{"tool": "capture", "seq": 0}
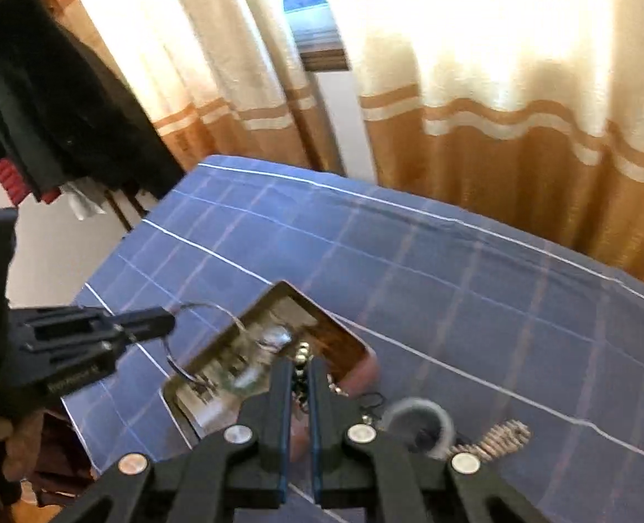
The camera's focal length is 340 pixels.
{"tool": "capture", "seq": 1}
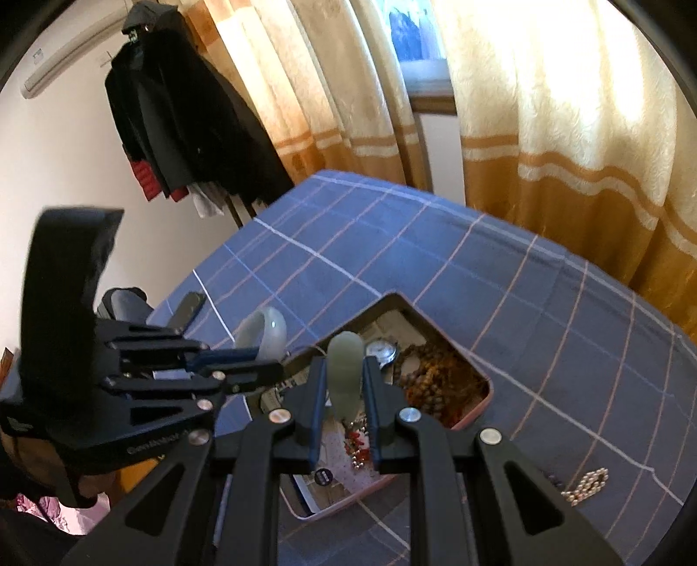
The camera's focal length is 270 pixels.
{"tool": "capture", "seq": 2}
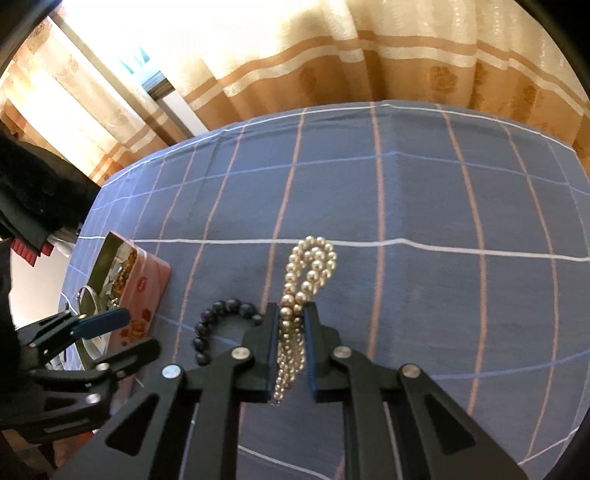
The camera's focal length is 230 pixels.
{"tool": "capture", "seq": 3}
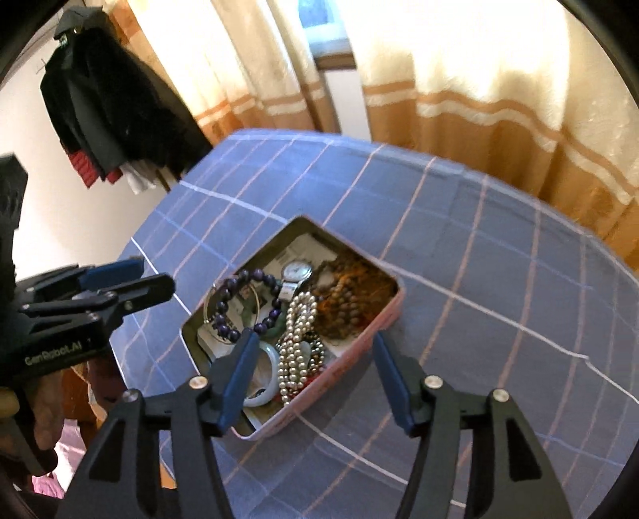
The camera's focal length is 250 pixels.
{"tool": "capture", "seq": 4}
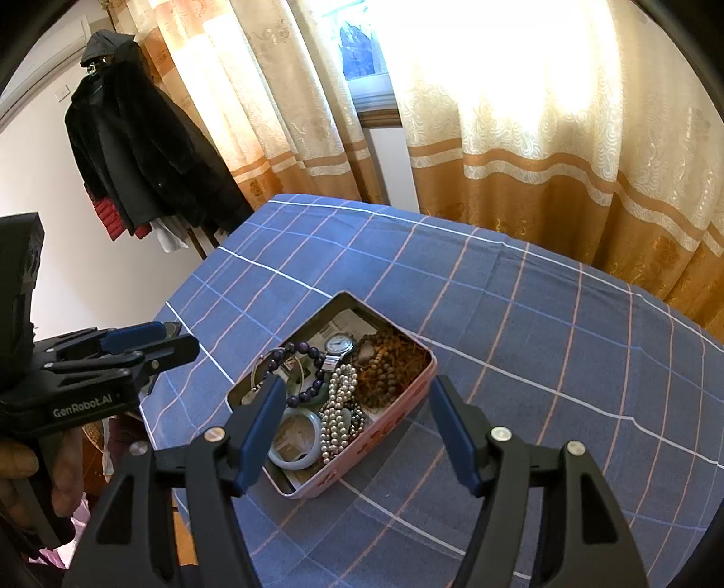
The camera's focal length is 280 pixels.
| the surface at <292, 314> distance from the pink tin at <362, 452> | 225 millimetres. |
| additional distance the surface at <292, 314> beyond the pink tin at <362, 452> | 154 millimetres. |
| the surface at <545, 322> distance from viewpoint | 273 millimetres. |
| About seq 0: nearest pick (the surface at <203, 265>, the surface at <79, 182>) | The surface at <203, 265>. |
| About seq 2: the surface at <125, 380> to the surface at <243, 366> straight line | 246 millimetres. |
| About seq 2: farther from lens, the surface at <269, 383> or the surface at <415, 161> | The surface at <415, 161>. |
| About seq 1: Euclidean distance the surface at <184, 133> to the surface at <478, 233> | 998 millimetres. |
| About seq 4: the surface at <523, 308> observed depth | 293 millimetres. |
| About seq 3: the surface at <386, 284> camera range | 222 millimetres. |
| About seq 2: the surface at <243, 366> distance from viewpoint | 73 millimetres. |
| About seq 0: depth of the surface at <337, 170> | 1063 millimetres. |
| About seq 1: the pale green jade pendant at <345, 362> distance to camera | 123 millimetres. |
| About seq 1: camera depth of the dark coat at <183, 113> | 669 millimetres. |
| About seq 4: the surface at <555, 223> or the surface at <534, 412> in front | The surface at <534, 412>. |
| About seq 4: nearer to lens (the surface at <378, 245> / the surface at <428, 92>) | The surface at <378, 245>. |
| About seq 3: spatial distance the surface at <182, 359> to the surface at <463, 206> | 412 millimetres. |
